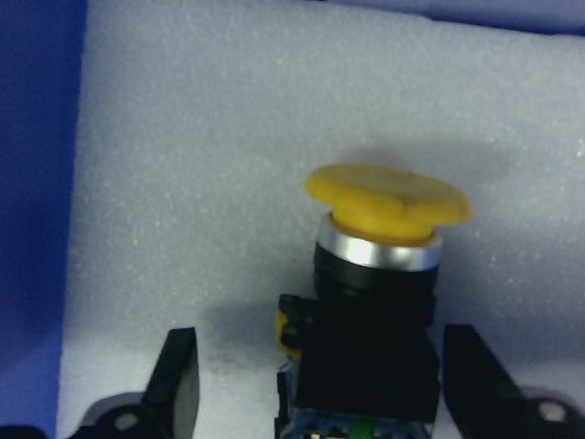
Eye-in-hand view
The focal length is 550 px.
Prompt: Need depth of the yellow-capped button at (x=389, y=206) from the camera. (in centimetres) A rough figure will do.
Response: 12 cm

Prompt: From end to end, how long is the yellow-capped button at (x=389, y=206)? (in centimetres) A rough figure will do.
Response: 4 cm

